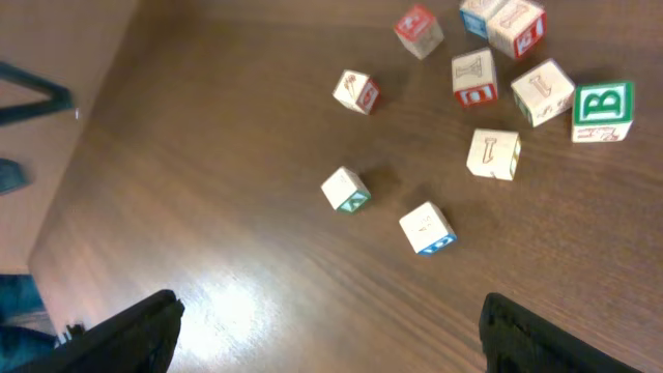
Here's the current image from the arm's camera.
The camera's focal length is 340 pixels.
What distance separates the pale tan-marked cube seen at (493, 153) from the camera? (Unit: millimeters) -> 250 millimeters
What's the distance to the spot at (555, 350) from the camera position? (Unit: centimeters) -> 6.5 centimeters
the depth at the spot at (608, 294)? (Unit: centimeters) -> 21.9 centimeters
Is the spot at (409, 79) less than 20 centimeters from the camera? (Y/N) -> N
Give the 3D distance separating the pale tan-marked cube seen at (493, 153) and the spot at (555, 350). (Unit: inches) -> 8.2 inches
